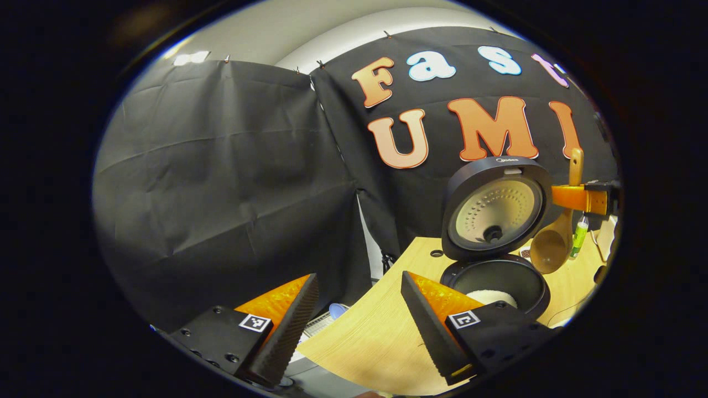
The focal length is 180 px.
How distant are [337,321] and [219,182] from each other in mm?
623

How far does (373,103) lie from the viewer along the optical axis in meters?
0.805

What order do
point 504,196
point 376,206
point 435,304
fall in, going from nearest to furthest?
point 435,304
point 504,196
point 376,206

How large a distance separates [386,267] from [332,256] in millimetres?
577

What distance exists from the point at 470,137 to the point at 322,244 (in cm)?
88.9

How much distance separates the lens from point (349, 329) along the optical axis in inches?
14.15

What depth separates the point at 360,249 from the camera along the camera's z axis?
3.927 ft

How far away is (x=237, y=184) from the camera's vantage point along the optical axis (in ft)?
1.724

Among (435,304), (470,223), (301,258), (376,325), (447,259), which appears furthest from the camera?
(301,258)

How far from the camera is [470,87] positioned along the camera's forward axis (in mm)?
456

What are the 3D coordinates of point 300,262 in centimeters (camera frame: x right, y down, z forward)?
(-24.6, 31.7, 73.7)

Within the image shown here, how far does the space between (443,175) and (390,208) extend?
1.452 ft

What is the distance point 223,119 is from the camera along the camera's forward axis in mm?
467

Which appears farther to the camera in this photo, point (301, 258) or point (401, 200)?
point (401, 200)

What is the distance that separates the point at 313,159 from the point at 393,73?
0.670m

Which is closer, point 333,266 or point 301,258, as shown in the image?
point 301,258

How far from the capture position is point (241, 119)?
0.537m

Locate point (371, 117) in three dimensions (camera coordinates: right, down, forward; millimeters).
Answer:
(97, -512, 850)

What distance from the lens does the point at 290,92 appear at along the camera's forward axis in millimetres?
783

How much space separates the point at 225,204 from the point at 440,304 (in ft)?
2.065

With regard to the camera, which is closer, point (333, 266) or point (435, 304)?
point (435, 304)

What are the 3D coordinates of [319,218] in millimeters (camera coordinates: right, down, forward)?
(-165, 93, 841)

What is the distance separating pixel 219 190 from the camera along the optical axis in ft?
1.524
